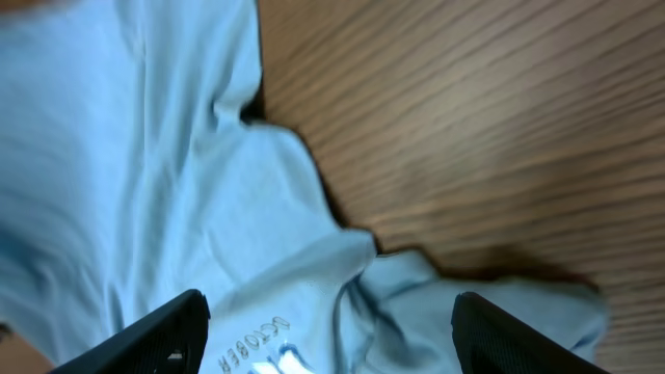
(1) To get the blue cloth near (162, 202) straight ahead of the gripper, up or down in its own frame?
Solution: down
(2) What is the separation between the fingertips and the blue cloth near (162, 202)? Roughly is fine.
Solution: 26 centimeters
